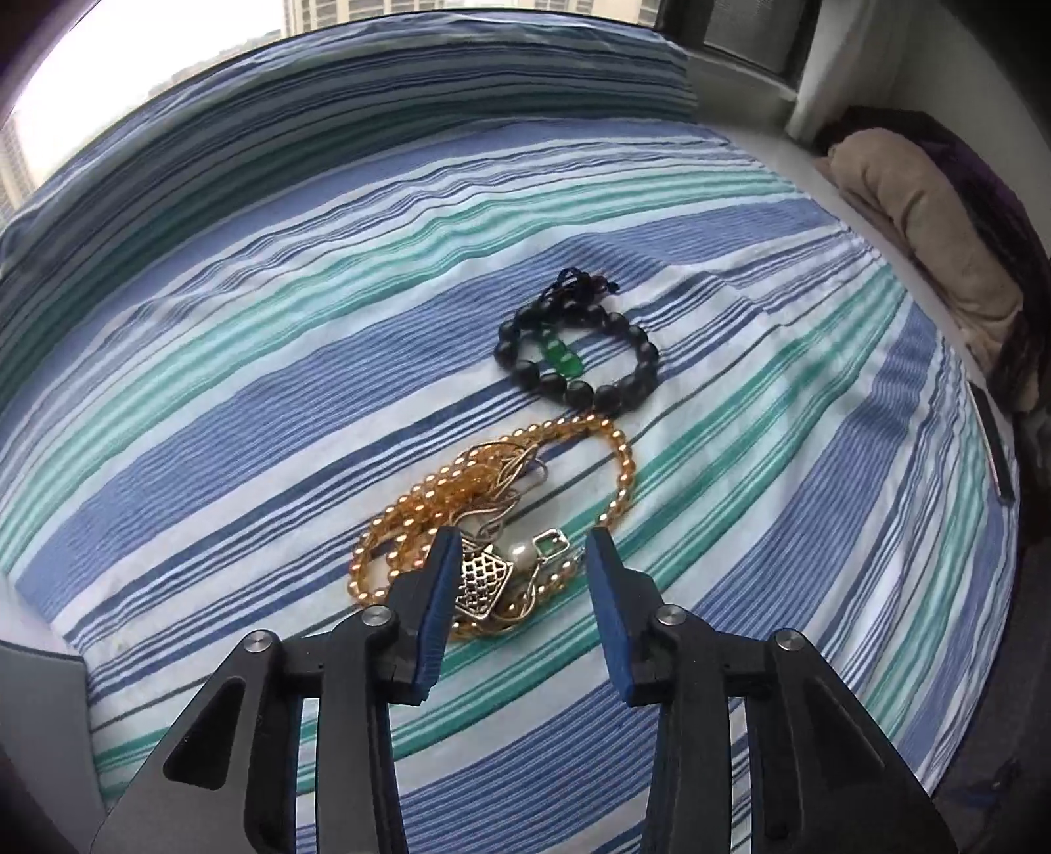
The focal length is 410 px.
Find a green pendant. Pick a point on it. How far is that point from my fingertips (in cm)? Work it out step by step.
Where the fingertips would meet: pixel (521, 540), depth ≈ 13.1 cm
Green pendant: pixel (559, 357), depth ≈ 19.6 cm
Forward = object depth − fingertip depth = 19.6 − 13.1 = 6.5 cm
Right of the fingertips ≈ 1.9 cm
Down from the fingertips ≈ -7.3 cm
Straight-line distance = √(forward² + right² + down²) = √(6.5² + 1.9² + (-7.3)²) = 10.0 cm
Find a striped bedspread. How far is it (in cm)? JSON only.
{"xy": [205, 440], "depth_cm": 16.0}
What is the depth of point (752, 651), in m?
0.068
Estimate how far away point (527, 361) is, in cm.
18.7
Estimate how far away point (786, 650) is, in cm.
6.3
